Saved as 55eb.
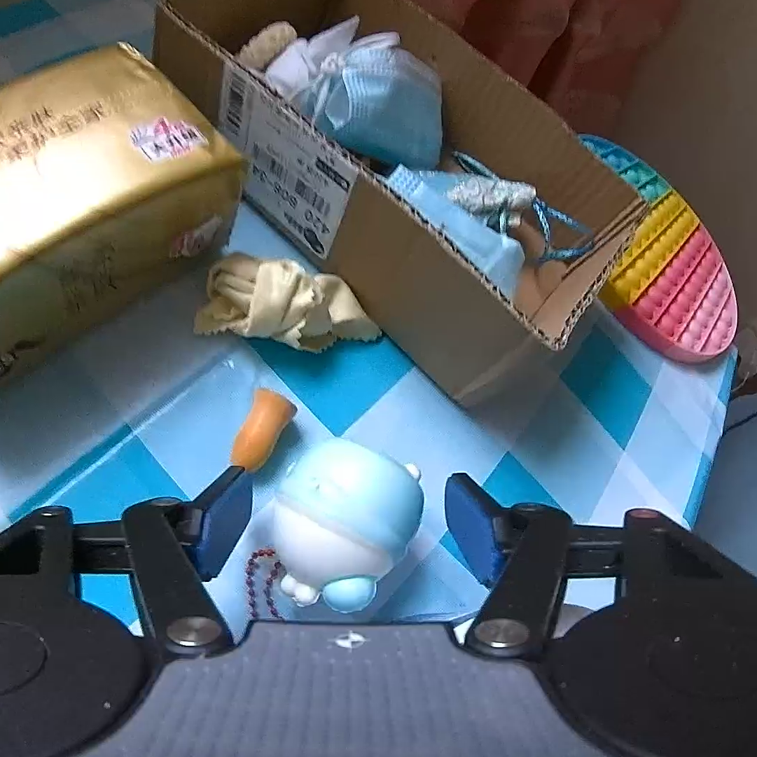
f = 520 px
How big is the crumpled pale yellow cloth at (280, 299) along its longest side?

67mm

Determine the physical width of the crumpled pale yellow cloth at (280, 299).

30mm

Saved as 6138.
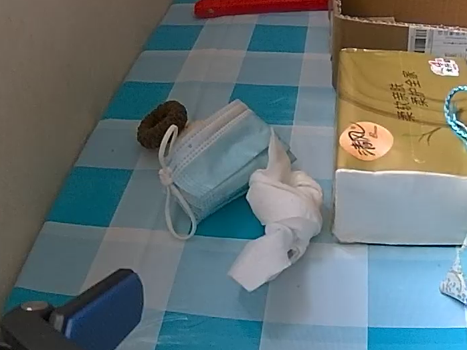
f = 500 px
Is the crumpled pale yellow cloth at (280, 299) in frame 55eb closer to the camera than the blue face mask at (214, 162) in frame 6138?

yes

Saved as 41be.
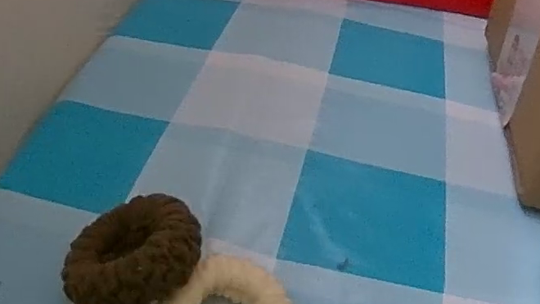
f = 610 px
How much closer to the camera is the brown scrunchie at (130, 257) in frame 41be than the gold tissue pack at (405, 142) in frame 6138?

122mm

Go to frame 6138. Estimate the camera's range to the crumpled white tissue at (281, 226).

281mm

